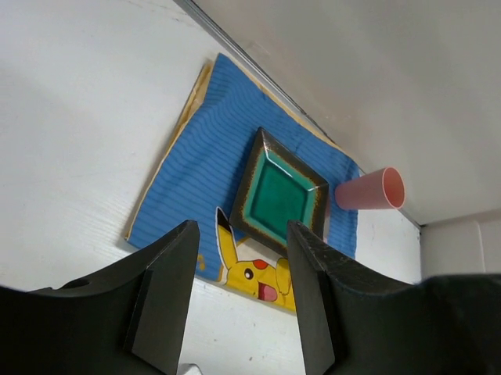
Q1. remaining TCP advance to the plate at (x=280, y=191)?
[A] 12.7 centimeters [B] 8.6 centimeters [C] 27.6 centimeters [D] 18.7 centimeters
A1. [C] 27.6 centimeters

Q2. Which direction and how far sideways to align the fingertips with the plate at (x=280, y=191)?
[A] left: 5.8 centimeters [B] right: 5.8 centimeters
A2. [B] right: 5.8 centimeters

